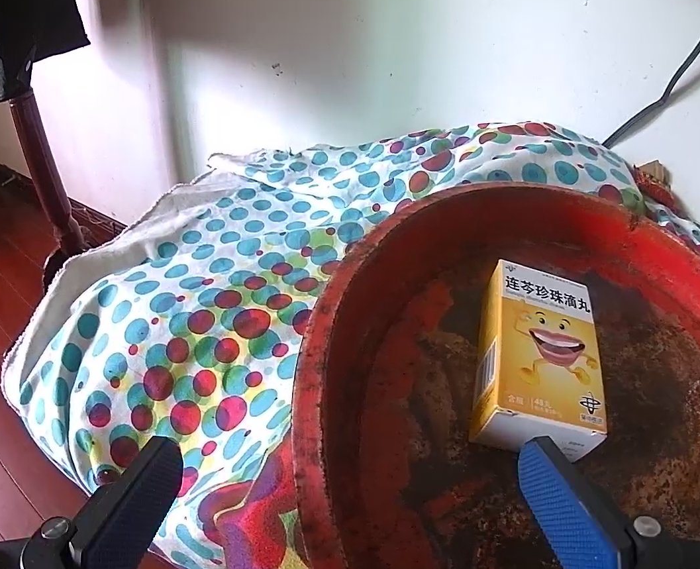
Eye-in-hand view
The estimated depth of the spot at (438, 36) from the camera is 407 mm.
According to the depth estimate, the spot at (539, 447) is 97 mm from the camera.
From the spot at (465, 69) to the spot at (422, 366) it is 390 mm.
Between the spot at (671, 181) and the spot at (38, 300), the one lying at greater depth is the spot at (38, 300).
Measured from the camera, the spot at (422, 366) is 178 mm away.
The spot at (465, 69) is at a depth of 418 mm.
